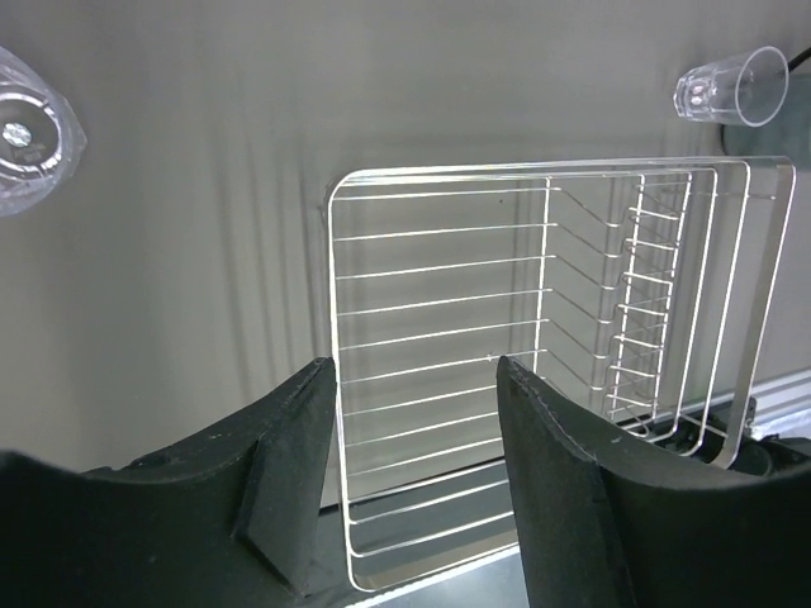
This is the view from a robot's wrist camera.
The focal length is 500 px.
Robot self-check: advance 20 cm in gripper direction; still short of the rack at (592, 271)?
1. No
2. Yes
2
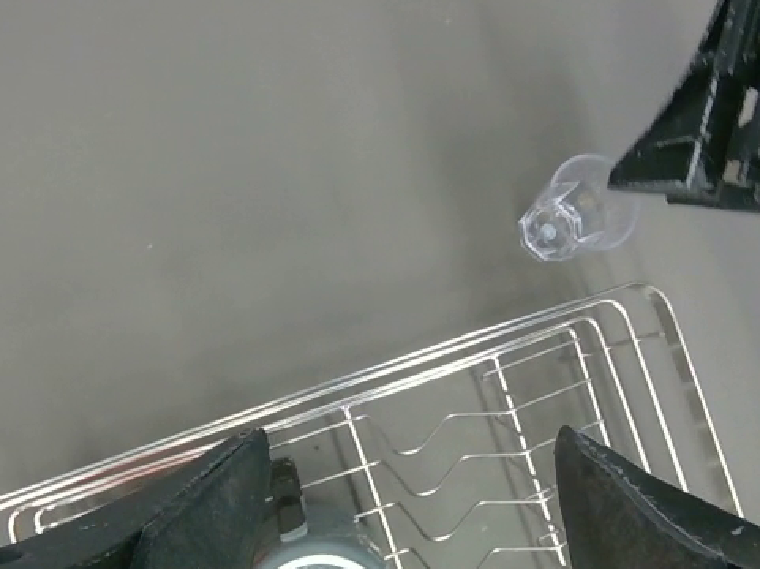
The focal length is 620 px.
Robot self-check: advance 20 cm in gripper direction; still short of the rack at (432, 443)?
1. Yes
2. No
2
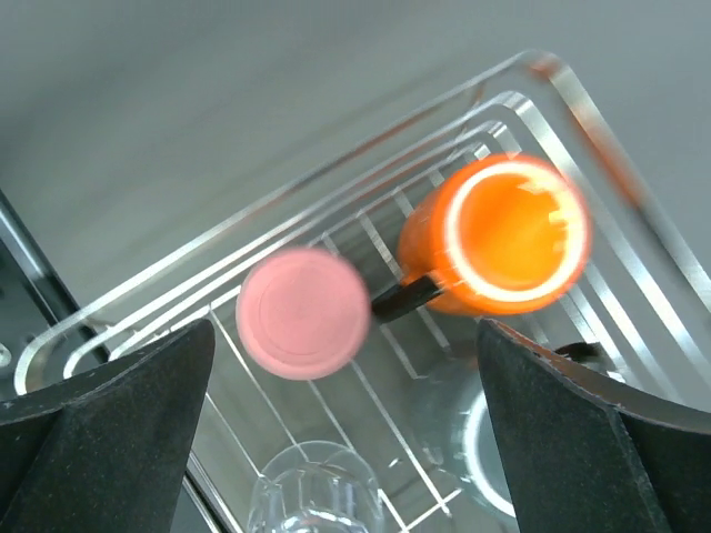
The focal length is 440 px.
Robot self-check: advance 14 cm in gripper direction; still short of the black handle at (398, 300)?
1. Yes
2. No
2
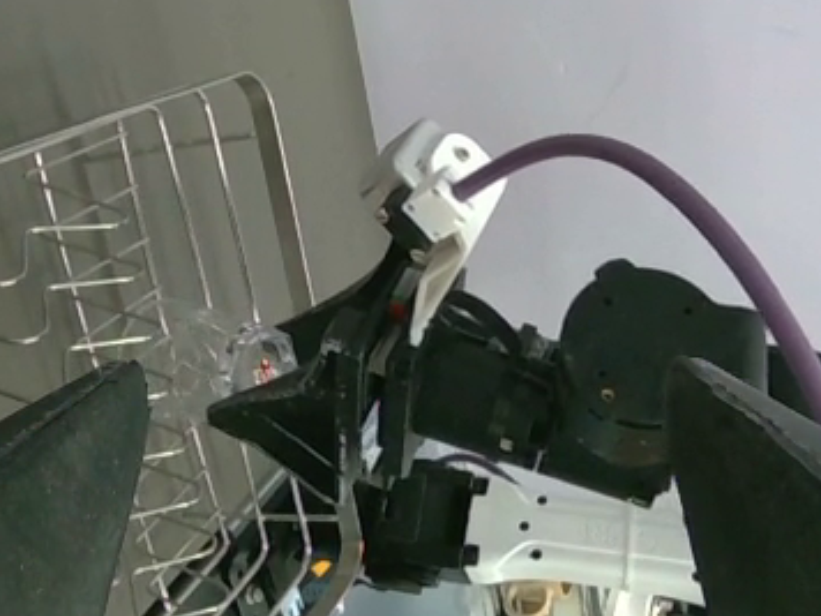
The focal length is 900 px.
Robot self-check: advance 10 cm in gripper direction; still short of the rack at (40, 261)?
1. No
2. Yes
2
